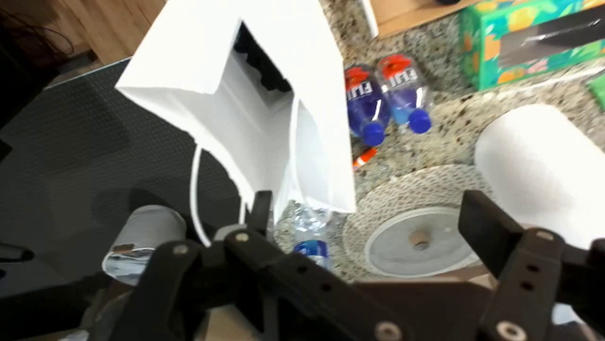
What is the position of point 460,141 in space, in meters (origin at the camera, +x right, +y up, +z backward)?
(0.266, 0.050, -0.594)

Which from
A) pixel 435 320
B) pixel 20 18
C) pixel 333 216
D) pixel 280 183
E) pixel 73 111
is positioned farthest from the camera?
pixel 73 111

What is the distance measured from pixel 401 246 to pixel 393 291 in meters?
0.70

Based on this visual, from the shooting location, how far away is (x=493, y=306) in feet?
0.25

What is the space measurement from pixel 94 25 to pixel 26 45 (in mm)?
307

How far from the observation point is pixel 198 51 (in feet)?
0.90

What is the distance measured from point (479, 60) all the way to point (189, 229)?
194.4 cm

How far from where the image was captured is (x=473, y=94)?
1.814 feet

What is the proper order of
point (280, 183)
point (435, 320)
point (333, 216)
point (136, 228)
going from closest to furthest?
1. point (435, 320)
2. point (280, 183)
3. point (333, 216)
4. point (136, 228)

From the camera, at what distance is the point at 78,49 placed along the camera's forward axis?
4.660ft

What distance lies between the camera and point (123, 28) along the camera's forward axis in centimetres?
137.8

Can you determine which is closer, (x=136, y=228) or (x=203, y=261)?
(x=203, y=261)

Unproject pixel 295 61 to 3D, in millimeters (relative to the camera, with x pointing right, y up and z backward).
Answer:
(-8, 89, -282)

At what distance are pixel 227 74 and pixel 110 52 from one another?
4.034 ft

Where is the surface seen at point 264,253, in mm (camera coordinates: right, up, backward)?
(-12, -25, -107)

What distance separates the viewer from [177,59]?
278 mm

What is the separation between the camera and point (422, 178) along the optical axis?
0.64 m

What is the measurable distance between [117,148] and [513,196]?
1744mm

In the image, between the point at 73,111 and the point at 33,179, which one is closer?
the point at 73,111

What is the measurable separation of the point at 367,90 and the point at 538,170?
10.27 inches

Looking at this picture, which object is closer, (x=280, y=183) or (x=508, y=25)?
(x=280, y=183)

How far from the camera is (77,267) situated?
237.0 centimetres

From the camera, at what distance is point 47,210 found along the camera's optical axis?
2.01m
